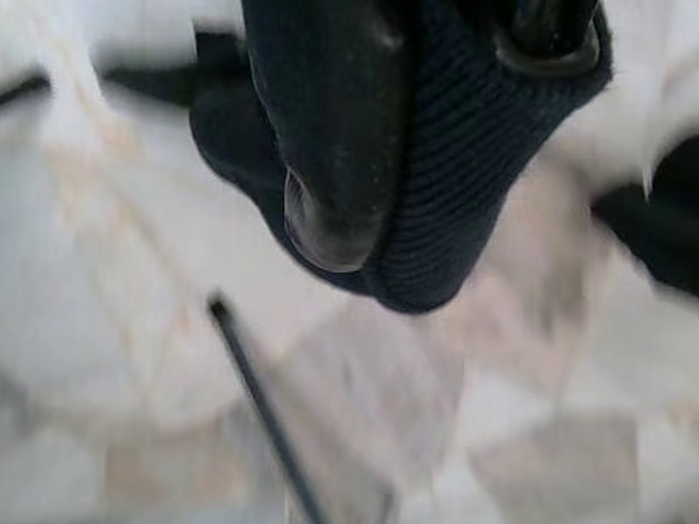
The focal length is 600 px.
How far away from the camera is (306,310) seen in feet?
2.647

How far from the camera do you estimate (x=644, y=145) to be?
0.787m

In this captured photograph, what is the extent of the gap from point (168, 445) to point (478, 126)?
2.916 feet

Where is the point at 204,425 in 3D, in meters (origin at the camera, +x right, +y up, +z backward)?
(-0.208, -0.235, -0.857)

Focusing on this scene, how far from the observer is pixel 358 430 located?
889 mm

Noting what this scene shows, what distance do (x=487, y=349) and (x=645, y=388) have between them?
29.5 cm

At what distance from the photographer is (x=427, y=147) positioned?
0.212 feet

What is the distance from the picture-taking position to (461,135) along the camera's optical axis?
2.50 inches

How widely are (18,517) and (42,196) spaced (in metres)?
0.497

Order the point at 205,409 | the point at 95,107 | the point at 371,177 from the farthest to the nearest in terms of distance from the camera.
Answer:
the point at 205,409 → the point at 95,107 → the point at 371,177

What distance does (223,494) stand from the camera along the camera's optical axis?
901 mm

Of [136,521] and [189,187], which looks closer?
[189,187]

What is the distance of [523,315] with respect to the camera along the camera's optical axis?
33.89 inches

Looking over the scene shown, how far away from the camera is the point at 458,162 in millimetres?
65

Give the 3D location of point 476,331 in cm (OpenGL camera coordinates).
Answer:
(18.6, -10.1, -86.0)

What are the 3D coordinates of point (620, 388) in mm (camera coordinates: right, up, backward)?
(436, -203, -931)

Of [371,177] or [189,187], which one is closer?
[371,177]

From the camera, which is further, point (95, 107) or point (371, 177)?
point (95, 107)

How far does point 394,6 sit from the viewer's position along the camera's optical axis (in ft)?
0.222

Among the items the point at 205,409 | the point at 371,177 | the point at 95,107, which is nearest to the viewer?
the point at 371,177

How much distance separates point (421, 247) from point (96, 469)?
36.19 inches

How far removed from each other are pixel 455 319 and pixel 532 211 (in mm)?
184

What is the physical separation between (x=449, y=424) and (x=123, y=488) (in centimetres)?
49.6
